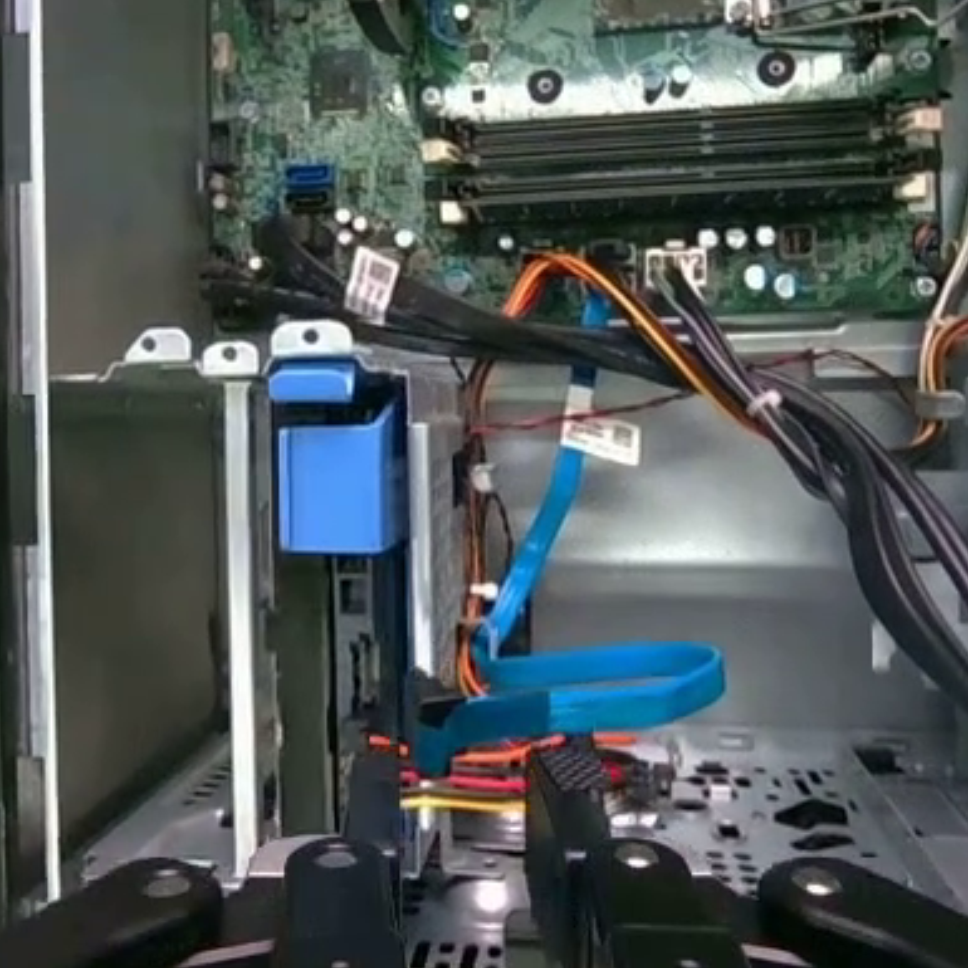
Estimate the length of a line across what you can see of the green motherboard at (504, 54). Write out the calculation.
True size: about 24.5 cm
Edge pixels: (212, 54), (946, 54)
Size in pixels = 946 - 212 = 734 px
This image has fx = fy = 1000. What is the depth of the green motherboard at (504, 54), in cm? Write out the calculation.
Depth = focal length * true size / size in pixels = 1000 * 24.5 / 734 = 33.4 cm
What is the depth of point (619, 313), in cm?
29.9
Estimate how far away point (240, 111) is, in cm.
35.9
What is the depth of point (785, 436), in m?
0.27
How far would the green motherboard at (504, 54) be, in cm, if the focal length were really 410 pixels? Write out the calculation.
Depth = focal length * true size / size in pixels = 410 * 24.5 / 734 = 13.7 cm
